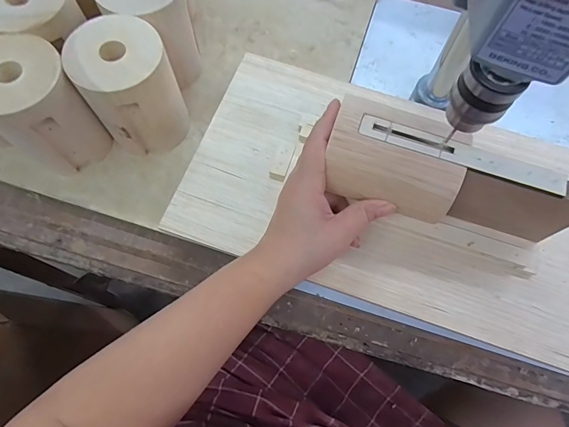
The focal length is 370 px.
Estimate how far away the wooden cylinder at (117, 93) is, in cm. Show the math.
Edges: (86, 21), (179, 145)
Physical size ≈ 14.4 cm
Size in pixels = √((179 - 86)² + (145 - 21)²) = 155 px
Distance from the camera = focal length × physical size / size in pixels = 370 × 14.4 / 155 = 34.4 cm
